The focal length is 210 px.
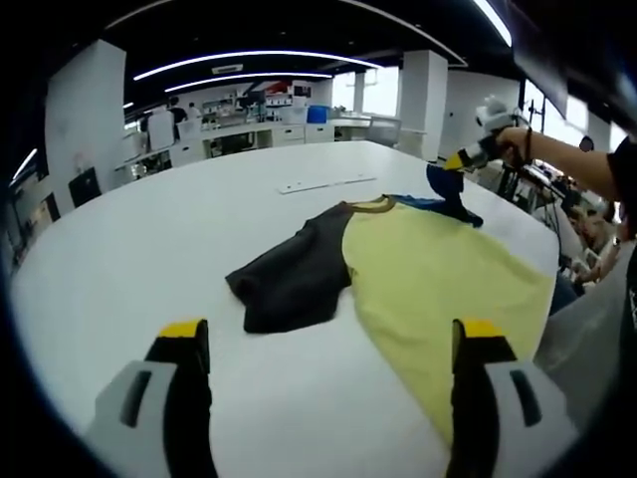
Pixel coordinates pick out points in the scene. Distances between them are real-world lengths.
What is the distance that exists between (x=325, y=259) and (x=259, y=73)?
6277 mm

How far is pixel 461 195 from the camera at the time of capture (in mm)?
559

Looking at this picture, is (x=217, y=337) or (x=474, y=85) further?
(x=474, y=85)

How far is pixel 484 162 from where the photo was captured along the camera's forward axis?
30.4 cm

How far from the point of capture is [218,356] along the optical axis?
0.555 feet

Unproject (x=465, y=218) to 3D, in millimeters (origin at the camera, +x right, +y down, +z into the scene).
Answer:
(315, -39, 409)

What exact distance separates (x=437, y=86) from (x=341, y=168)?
429.8cm

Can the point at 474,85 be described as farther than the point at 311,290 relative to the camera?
Yes

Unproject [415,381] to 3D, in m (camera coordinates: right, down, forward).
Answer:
(0.085, 0.142, 0.154)

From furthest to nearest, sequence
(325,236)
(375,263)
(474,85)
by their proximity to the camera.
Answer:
(474,85), (325,236), (375,263)

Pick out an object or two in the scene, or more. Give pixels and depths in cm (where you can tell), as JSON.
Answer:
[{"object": "white table", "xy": [129, 249]}, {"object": "garment", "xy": [418, 269], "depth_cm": 28.8}, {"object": "blue sleeve", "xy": [446, 189], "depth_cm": 38.5}, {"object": "dark sleeve", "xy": [289, 279], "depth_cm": 24.4}, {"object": "brown collar", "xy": [370, 206], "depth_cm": 43.9}, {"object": "thin pale strip", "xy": [326, 184], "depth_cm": 55.6}]

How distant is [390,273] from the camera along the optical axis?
278mm

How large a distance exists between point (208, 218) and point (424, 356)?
44.7 cm

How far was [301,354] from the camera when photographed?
0.184 meters

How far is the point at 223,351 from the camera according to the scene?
17.5 cm

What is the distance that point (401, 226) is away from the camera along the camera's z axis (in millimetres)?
383

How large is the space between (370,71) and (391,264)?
634.4 centimetres

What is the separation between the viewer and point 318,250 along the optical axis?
308 millimetres
